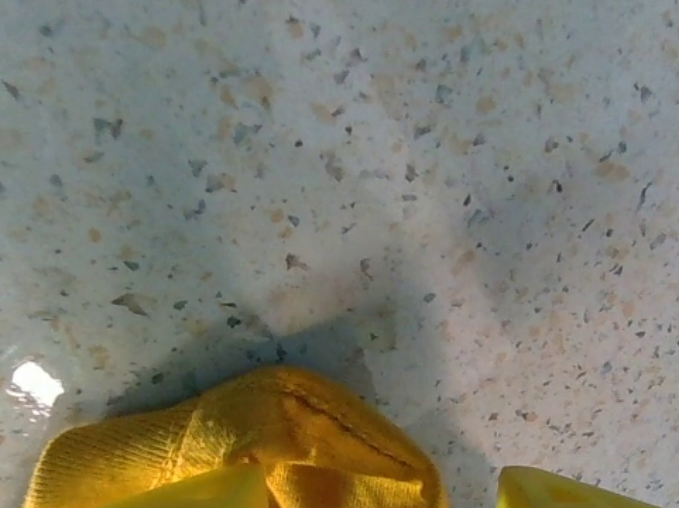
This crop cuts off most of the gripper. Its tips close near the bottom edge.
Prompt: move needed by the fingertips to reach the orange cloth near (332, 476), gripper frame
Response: left 0.8 cm; up 0.1 cm; forward 0.2 cm

